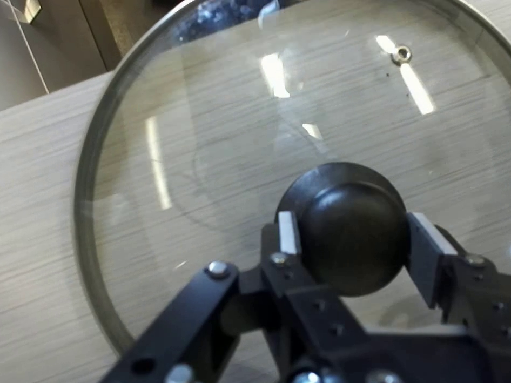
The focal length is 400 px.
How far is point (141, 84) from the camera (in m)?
0.20
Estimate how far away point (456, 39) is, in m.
0.21
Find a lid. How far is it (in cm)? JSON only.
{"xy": [249, 162], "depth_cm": 21.0}
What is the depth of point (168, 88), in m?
0.20
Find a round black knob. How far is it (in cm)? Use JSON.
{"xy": [354, 254], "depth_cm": 15.3}
